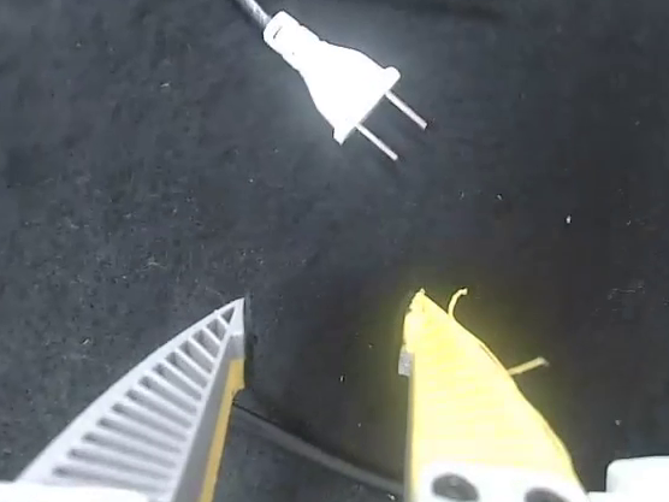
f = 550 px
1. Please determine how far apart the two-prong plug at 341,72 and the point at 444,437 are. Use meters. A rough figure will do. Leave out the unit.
0.12
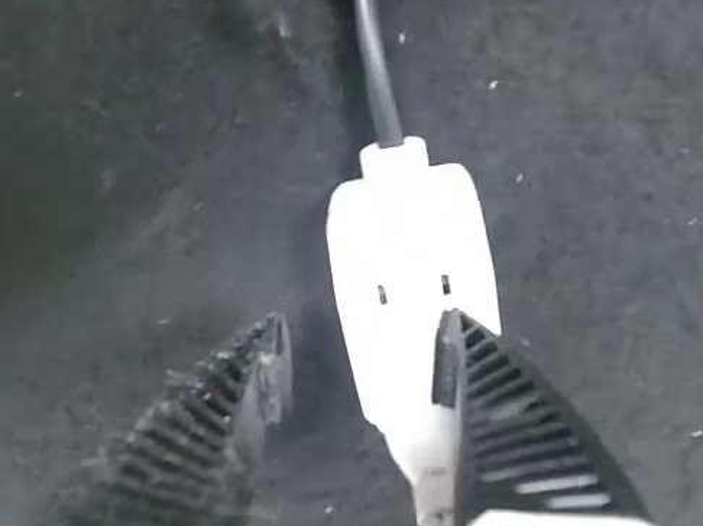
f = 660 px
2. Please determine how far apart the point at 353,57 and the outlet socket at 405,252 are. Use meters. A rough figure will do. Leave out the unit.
0.04
